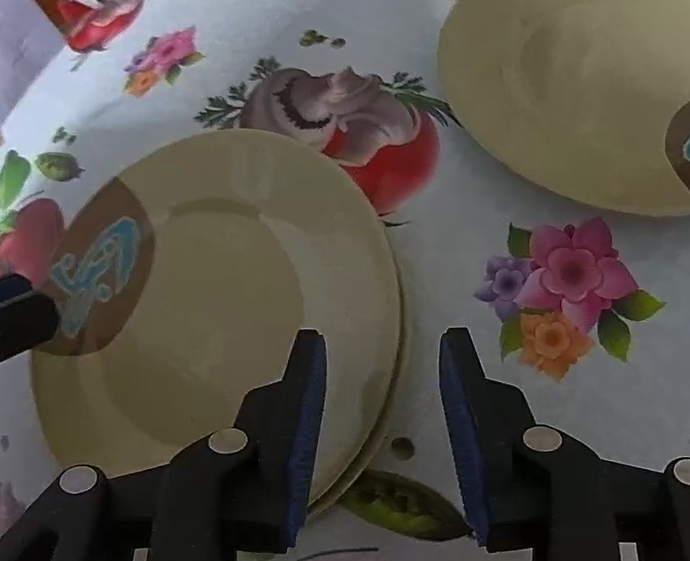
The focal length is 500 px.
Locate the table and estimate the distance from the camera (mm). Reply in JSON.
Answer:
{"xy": [444, 264], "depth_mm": 167}

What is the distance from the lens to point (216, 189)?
0.616ft

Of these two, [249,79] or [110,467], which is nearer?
[110,467]

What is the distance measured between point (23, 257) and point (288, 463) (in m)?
0.226

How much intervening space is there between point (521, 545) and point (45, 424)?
0.167 m

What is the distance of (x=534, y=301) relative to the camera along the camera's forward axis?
0.154m

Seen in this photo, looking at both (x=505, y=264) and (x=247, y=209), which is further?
(x=247, y=209)

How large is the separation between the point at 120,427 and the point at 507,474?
0.145 meters

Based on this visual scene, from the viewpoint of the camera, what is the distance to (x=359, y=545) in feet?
0.465

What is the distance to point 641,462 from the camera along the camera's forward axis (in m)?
0.126

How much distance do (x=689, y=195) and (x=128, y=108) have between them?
0.881ft

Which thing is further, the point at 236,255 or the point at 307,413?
the point at 236,255

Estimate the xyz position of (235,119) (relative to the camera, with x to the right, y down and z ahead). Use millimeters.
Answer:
(-52, -73, 219)

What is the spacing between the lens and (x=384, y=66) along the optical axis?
20.7 cm

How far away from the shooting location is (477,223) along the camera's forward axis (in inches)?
6.66

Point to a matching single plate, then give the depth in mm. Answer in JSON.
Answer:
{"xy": [606, 77], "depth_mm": 167}

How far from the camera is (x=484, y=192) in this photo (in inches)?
6.79

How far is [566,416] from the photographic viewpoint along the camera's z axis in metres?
0.138

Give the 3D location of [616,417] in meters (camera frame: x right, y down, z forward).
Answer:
(0.082, 0.045, 0.133)
